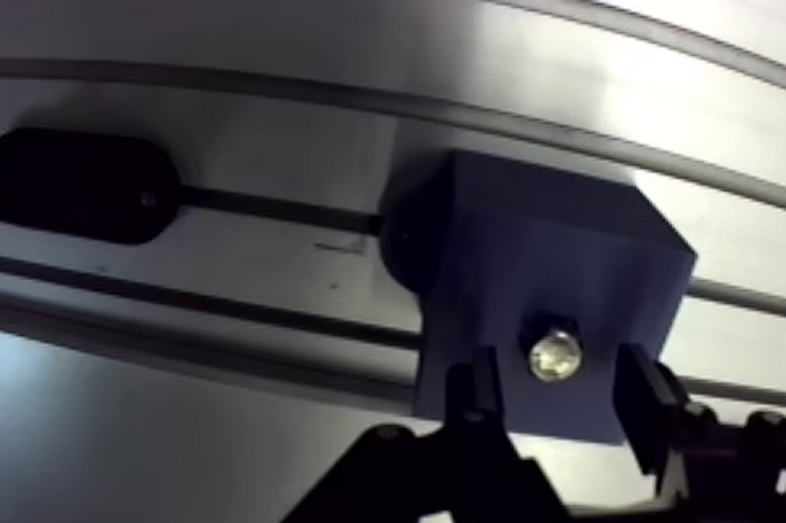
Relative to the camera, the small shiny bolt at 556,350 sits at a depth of 17.8 cm.
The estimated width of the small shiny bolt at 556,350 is 1.6 cm.
